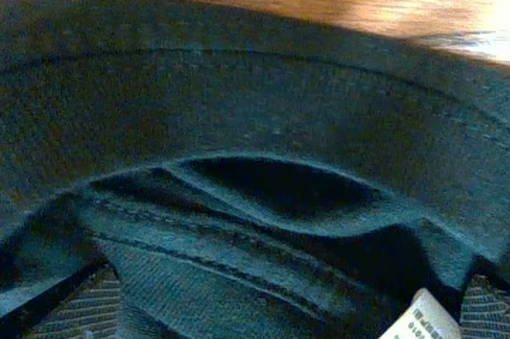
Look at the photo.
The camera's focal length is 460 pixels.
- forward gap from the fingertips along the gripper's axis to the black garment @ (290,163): 9 millimetres
